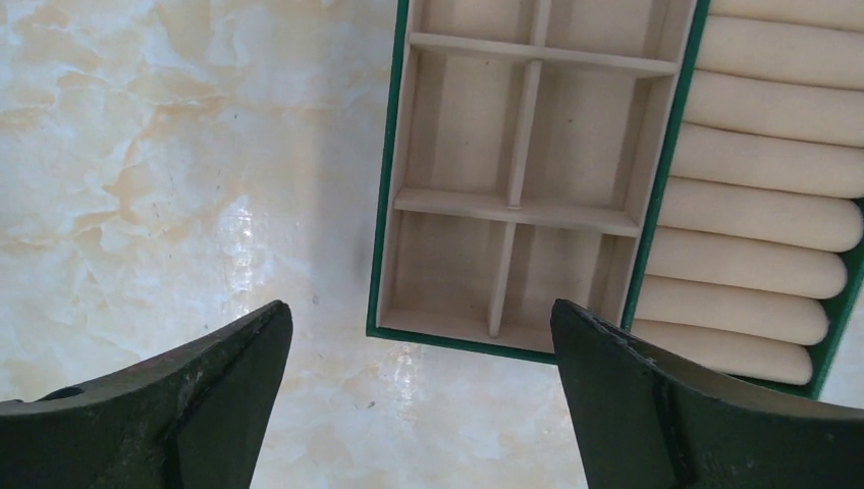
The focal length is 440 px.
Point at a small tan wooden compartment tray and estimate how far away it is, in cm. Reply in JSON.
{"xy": [538, 80], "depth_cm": 14.7}
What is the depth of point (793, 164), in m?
0.143
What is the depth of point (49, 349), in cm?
20.0
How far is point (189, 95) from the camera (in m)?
0.167
